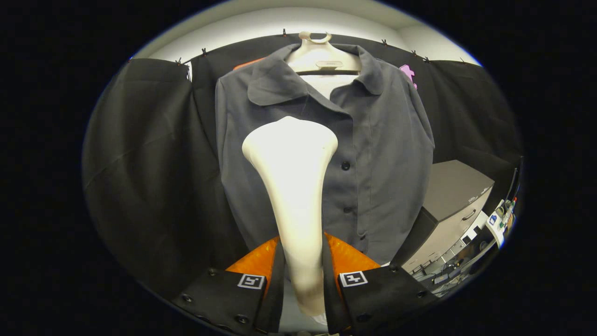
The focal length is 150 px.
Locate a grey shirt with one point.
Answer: (373, 153)
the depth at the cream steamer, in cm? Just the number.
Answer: 11.5
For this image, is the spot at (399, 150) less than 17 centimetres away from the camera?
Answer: no
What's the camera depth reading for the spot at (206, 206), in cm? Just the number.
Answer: 93.4
